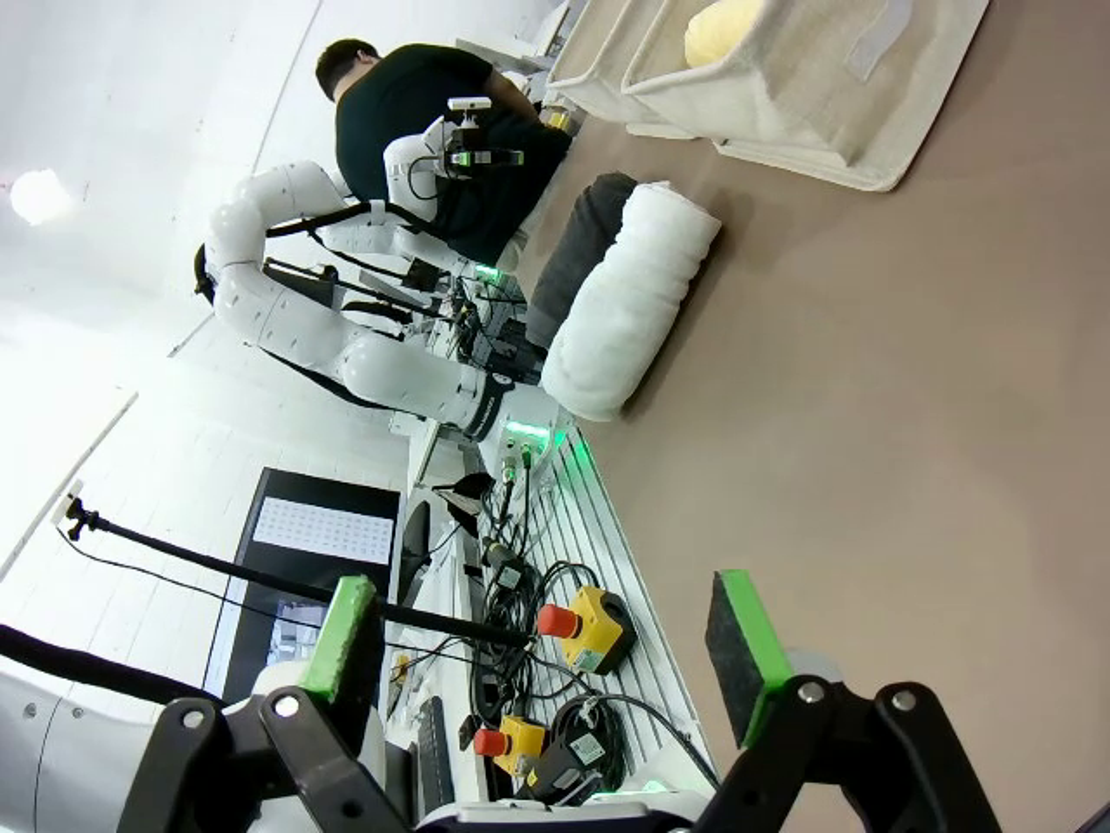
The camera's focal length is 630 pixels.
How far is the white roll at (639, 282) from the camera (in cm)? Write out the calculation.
Real span ≈ 20.7 cm
Endpoints: (571, 409), (685, 199)
Span in the image = sqrt((685 - 571)^2 + (409 - 199)^2) = 239 px
Distance = focal length * real span / span in the image = 630 * 20.7 / 239 = 54.6 cm
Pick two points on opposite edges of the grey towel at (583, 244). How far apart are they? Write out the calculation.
Real span ≈ 21.9 cm
Endpoints: (536, 345), (618, 172)
Span in the image = sqrt((618 - 536)^2 + (345 - 172)^2) = 191 px
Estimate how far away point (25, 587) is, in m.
2.210
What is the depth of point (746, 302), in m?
0.449
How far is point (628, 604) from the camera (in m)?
0.746
